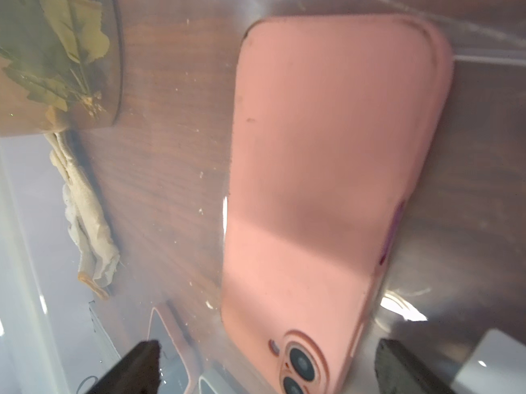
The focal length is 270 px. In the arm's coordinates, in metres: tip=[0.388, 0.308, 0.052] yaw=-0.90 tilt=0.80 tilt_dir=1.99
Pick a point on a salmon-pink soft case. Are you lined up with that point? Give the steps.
Salmon-pink soft case: pixel (331, 169)
Spot straight below the gripper: (297, 319)
Gap right in the image: about 0.010 m
Gap up in the image: about 0.060 m
Image right, in the arm's axes = (cos(yaw), sin(yaw)) = (cos(-0.90), sin(-0.90)) = (0.622, -0.783)
Image up, in the arm's axes = (-sin(yaw), cos(yaw)) = (0.783, 0.622)
Move = gap right * image right + gap up * image up = 0.010 * (0.622, -0.783) + 0.060 * (0.783, 0.622) = (0.053, 0.029) m
New position = tip + move = (0.388, 0.308) + (0.053, 0.029) = (0.441, 0.337) m
Distance to move = sqrt(0.053^2 + 0.029^2) = 0.060 m
Lined up (within 0.02 m)? 0.060 >= 0.02, so no
